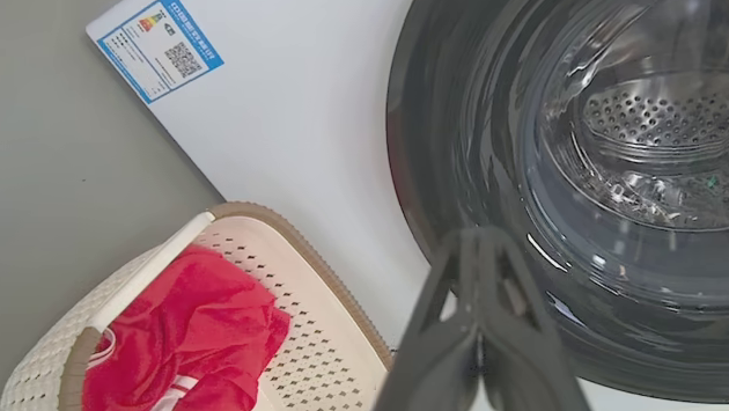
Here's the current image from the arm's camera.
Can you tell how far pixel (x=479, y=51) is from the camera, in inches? Its depth is about 15.4 inches.
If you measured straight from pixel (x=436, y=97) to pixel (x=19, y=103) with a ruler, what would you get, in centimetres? Roughly 35.6 centimetres.
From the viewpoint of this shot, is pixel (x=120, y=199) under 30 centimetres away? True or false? false
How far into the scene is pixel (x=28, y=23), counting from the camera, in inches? Depth: 21.7 inches.
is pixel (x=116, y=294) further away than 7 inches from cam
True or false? true
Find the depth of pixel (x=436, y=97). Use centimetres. Depth: 42.2 centimetres.
